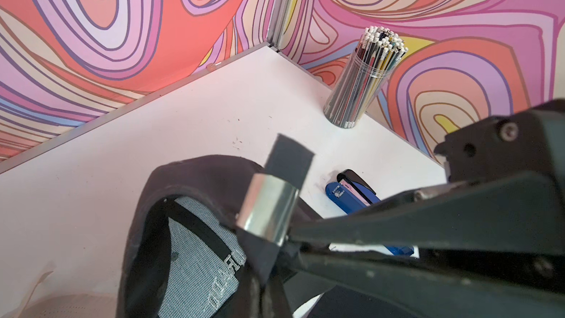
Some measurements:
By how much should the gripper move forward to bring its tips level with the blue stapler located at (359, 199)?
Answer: Approximately 25.6 cm.
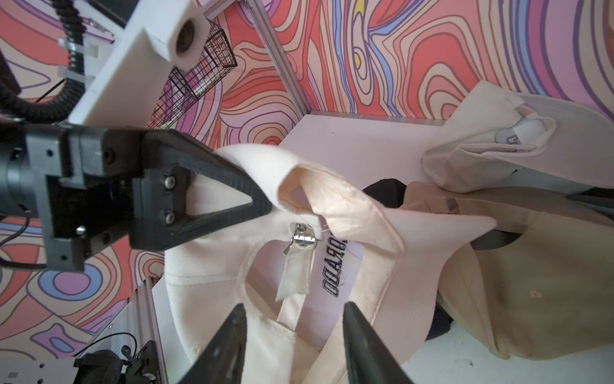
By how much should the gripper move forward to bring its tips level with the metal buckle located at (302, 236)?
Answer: Approximately 6.3 cm.
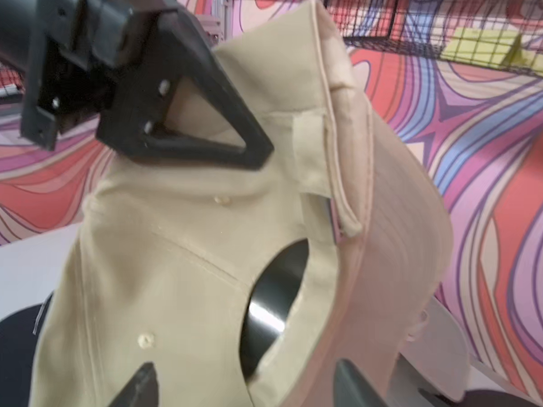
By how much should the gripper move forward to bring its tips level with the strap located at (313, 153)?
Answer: Approximately 5.5 cm.
